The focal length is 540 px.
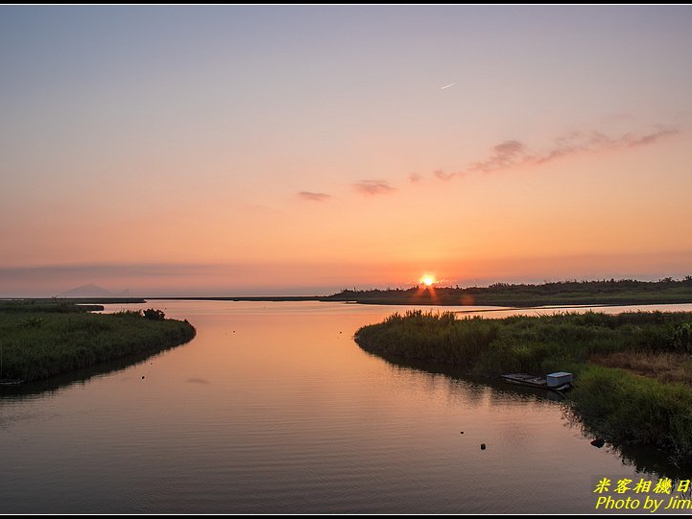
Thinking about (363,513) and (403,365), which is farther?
(403,365)

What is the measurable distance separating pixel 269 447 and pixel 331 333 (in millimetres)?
46718

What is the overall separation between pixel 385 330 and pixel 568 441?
31.6m

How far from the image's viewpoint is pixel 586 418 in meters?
21.8

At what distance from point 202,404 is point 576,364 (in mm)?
19704

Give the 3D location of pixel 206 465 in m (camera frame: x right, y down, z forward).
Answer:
(-4.41, 6.54, 16.88)

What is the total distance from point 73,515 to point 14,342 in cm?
2673

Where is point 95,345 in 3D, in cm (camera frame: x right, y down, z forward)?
(-1884, 650, 3983)

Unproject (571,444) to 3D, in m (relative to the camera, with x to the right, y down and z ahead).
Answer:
(8.00, 6.58, 19.23)

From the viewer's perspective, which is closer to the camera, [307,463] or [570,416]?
[307,463]

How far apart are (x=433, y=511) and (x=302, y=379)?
1963 cm

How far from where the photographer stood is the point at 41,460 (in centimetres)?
1723

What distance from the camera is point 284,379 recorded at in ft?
107

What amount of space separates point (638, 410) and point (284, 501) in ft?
41.7

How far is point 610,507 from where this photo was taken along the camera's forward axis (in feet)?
46.4

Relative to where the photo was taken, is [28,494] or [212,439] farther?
[212,439]

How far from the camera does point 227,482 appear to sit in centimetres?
1550

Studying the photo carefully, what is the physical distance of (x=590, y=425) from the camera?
69.5 feet

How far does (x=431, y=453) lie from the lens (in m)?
18.3

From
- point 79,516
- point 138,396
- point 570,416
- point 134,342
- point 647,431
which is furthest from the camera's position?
point 134,342

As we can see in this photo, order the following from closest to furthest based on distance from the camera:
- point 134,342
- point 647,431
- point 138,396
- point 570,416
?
1. point 647,431
2. point 570,416
3. point 138,396
4. point 134,342

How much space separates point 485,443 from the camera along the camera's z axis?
19.4m

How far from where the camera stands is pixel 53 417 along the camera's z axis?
904 inches
